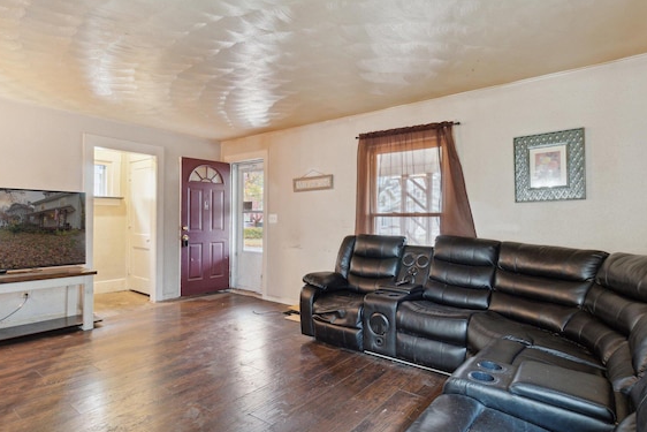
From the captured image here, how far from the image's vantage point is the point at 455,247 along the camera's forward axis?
3.16 m

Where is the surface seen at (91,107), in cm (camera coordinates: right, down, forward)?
(-260, -121, 388)

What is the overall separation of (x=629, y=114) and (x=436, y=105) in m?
1.55

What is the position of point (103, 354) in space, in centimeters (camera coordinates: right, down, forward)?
(-195, 122, 299)

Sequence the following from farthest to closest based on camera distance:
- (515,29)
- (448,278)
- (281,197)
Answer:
(281,197) → (448,278) → (515,29)

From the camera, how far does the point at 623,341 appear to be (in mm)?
1814

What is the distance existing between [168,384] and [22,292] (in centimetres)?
244

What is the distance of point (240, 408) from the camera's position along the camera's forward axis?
2.13 metres

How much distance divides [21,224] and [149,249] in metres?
1.92

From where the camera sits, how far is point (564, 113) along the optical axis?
297 centimetres

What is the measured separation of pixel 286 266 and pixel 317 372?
235 cm

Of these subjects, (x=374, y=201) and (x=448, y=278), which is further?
(x=374, y=201)

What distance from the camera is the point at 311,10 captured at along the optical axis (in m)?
2.09

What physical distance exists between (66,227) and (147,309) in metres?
1.40

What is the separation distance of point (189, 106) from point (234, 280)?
118 inches

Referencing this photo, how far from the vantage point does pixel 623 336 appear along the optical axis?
1.86 meters

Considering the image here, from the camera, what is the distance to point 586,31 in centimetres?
235

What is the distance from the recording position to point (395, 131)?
151 inches

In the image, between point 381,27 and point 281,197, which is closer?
point 381,27

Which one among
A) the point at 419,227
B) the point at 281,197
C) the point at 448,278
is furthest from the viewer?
the point at 281,197

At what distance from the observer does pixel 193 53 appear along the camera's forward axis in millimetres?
2608

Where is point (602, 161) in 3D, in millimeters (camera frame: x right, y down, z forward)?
(2229, -428, 2811)

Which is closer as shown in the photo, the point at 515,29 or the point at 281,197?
the point at 515,29
